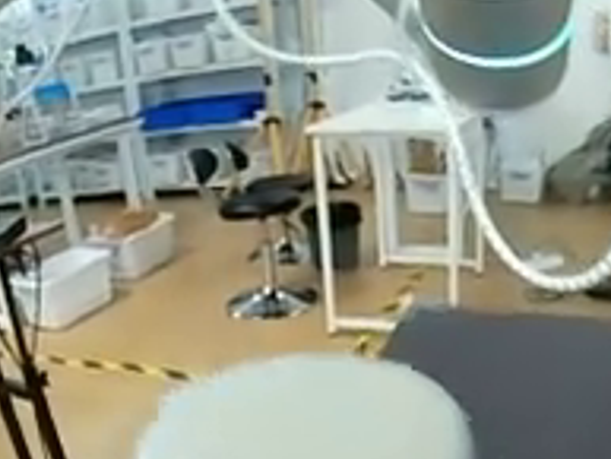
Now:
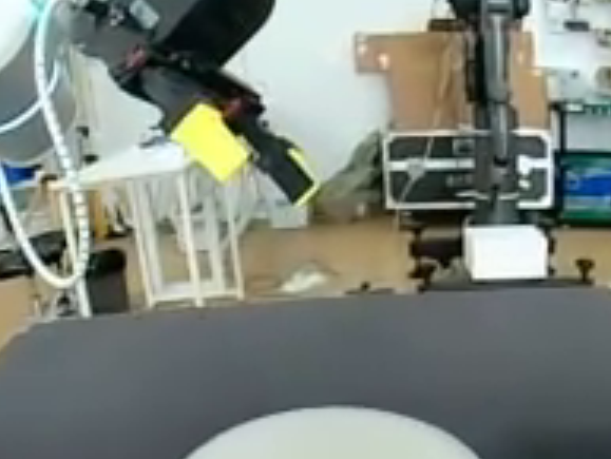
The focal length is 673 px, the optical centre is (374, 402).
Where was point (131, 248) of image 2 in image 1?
[367, 203]
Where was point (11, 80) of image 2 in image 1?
[545, 3]
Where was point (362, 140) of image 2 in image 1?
[600, 122]
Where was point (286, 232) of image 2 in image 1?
[517, 206]
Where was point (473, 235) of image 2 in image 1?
out of view
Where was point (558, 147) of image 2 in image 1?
out of view
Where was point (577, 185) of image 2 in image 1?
out of view
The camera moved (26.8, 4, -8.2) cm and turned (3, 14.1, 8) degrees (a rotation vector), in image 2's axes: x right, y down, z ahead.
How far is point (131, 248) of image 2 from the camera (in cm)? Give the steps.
Match in image 1: (367, 203)
Lens distortion: too large to triangulate
Estimated depth ≈ 340.9 cm
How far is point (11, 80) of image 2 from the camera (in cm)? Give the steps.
Match in image 1: (545, 3)
Lens distortion: too large to triangulate
Estimated depth ≈ 42.4 cm
